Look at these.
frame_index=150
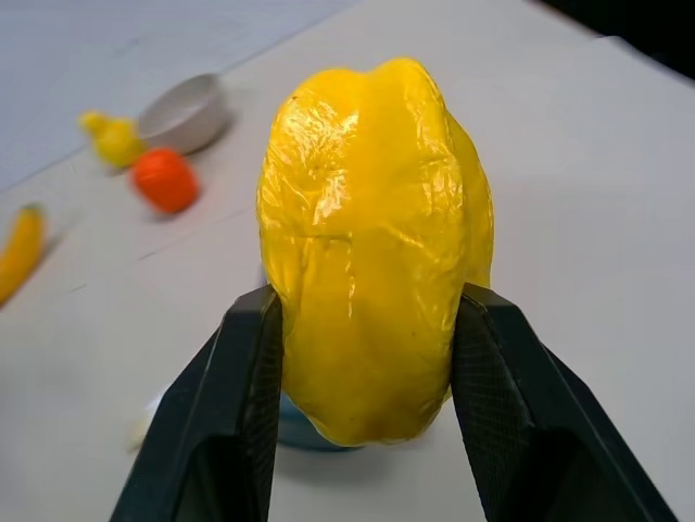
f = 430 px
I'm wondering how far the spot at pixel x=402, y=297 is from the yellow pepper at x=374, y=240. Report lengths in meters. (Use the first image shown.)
0.012
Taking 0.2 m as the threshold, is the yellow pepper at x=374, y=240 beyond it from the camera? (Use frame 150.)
no
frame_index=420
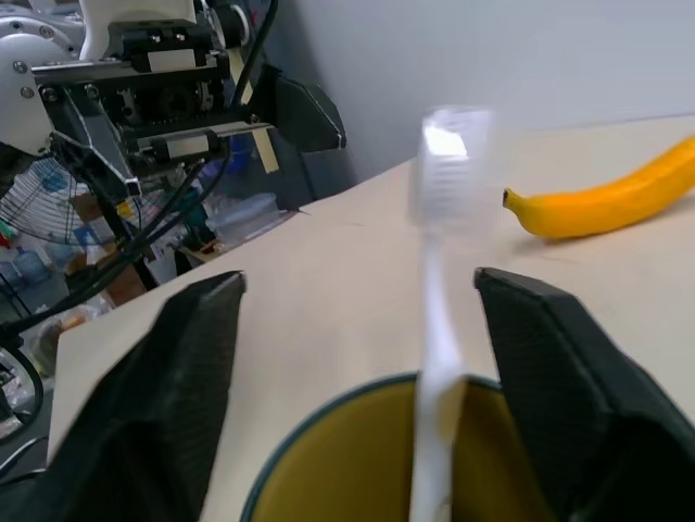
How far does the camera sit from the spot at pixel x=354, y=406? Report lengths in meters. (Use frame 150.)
0.085
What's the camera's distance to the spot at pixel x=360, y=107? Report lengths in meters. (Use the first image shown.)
0.096
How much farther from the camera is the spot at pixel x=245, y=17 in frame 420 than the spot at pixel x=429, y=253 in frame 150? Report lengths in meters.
0.119
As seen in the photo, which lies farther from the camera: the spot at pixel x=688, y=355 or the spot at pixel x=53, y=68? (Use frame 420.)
spot at pixel x=688, y=355
